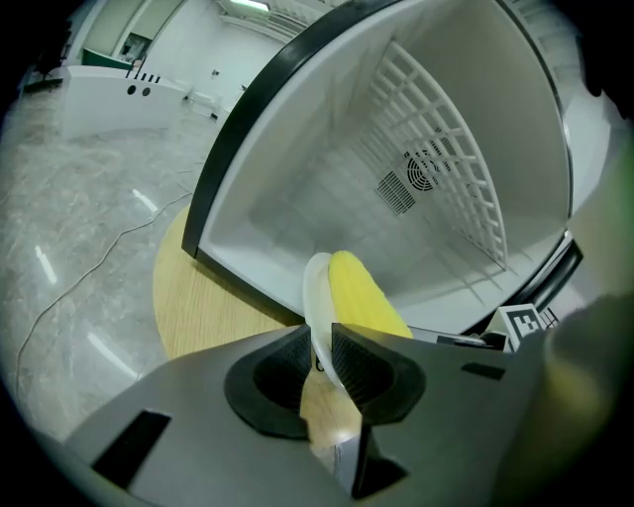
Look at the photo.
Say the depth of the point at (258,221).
roughly 7.9 inches

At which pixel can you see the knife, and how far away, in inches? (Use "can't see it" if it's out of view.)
can't see it

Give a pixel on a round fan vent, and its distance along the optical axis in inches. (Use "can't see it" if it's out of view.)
(421,169), 9.2 inches

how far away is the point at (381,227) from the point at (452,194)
roughly 6.2 inches

